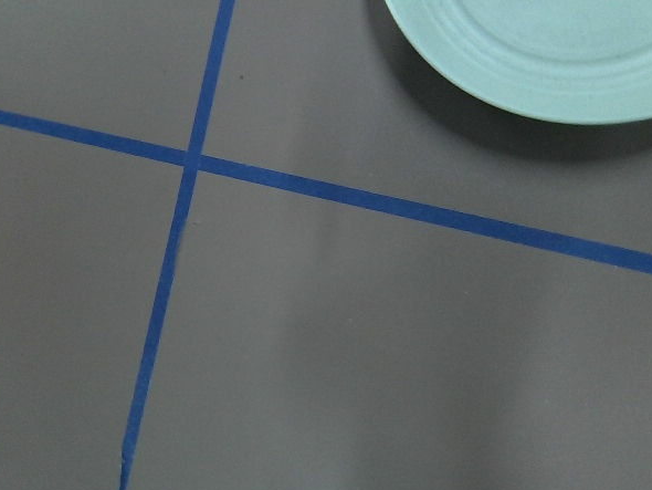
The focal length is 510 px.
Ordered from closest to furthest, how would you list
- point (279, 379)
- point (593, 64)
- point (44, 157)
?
point (593, 64) → point (279, 379) → point (44, 157)

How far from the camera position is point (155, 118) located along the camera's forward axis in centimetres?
33.7

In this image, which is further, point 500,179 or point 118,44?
point 118,44

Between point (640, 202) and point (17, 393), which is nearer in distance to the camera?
point (640, 202)

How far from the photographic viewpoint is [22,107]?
1.179ft

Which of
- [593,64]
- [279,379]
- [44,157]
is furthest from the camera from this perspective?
[44,157]

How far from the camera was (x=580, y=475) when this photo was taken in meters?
0.29

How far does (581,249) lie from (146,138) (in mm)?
277

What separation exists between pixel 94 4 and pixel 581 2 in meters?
0.31

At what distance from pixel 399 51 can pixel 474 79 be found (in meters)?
0.06

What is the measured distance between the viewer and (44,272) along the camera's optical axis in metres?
0.36

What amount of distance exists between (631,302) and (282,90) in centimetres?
23.6

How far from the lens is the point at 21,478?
1.200 ft

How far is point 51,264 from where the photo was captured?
35.6cm

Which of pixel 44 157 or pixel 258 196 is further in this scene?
pixel 44 157

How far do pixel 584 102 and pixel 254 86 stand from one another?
19.0 cm

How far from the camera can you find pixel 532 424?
11.47 inches

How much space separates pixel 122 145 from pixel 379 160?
0.17 m

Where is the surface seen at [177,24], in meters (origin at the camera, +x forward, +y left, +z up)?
(0.332, 0.098, 0.145)

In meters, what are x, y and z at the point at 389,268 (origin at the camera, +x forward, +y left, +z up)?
(0.306, -0.038, -0.014)

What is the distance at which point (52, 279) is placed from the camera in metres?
0.36

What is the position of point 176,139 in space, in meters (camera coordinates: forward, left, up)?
(0.334, 0.099, 0.069)

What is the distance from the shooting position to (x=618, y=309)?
28.0 centimetres
